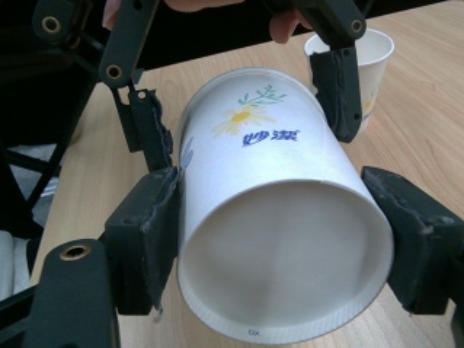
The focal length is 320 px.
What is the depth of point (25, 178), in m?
1.238
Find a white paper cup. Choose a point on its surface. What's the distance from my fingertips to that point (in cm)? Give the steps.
Where the fingertips would meet: at (268, 191), depth ≈ 11.2 cm
White paper cup: at (285, 256), depth ≈ 7.6 cm
Ahead = object depth - fingertip depth = 7.6 - 11.2 = -3.6 cm
Right of the fingertips ≈ 0.1 cm
Down from the fingertips ≈ 1.3 cm
Distance = √(ahead² + right² + down²) = √((-3.6)² + 0.1² + 1.3²) = 3.8 cm
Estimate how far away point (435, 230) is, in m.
0.066
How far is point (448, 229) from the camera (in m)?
0.066
